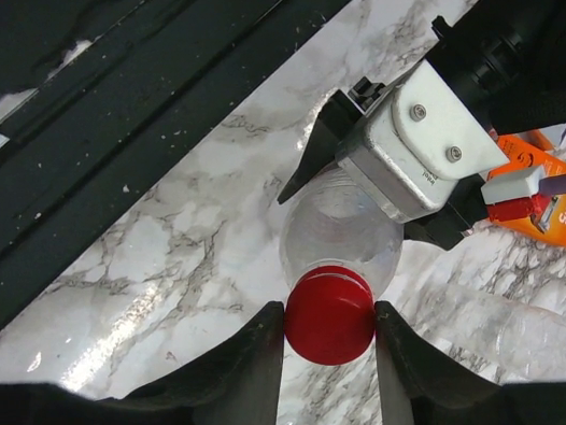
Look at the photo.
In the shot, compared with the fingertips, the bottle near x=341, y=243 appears higher.
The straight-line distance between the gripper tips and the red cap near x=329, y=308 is 1.3 centimetres.
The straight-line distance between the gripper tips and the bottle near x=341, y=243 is 4.0 centimetres.
